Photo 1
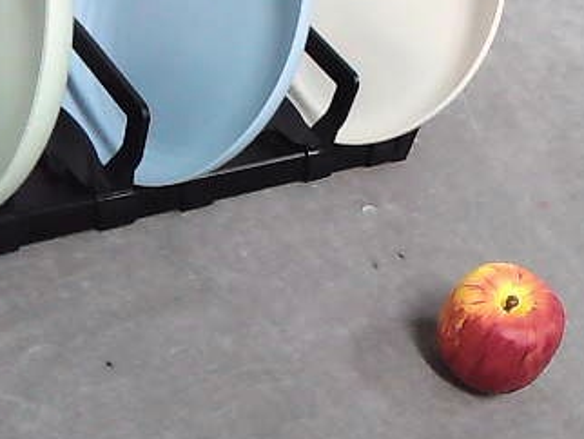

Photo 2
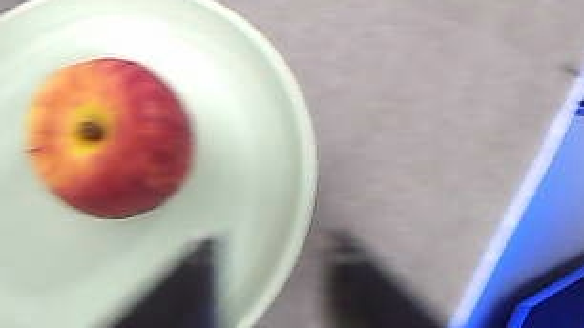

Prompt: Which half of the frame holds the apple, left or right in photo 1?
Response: Right.

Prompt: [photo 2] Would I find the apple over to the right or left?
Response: Left.

